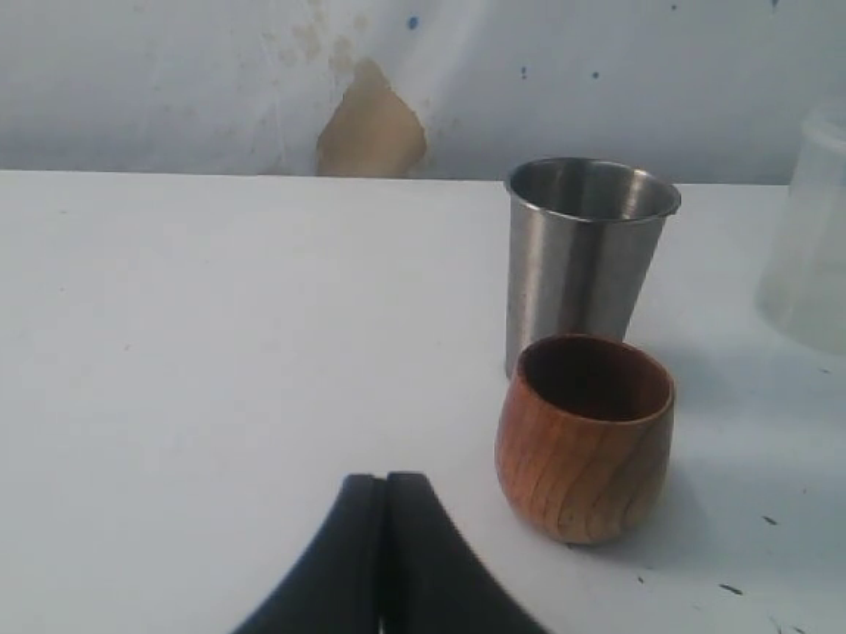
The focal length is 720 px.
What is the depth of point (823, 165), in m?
0.437
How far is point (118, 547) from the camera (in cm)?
32.7
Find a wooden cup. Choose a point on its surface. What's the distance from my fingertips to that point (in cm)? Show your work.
Where the fingertips would meet: at (383, 514), depth ≈ 12.0 cm
Wooden cup: at (586, 422), depth ≈ 29.1 cm
Forward = object depth - fingertip depth = 29.1 - 12.0 = 17.1 cm
Right of the fingertips ≈ 8.4 cm
Down from the fingertips ≈ 0.9 cm
Distance = √(forward² + right² + down²) = √(17.1² + 8.4² + 0.9²) = 19.1 cm
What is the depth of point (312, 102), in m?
0.733
